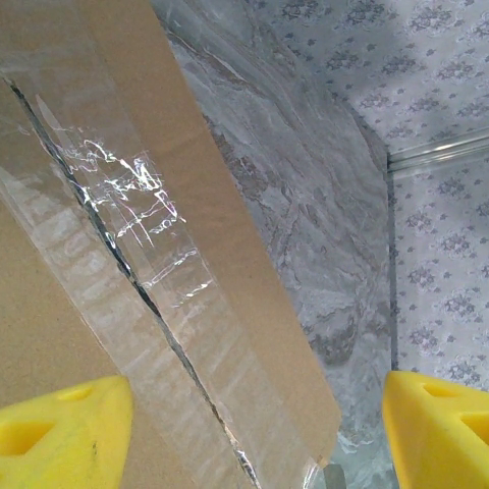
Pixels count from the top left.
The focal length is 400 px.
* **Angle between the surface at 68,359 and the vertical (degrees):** 87
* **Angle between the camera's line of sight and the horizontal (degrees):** 40
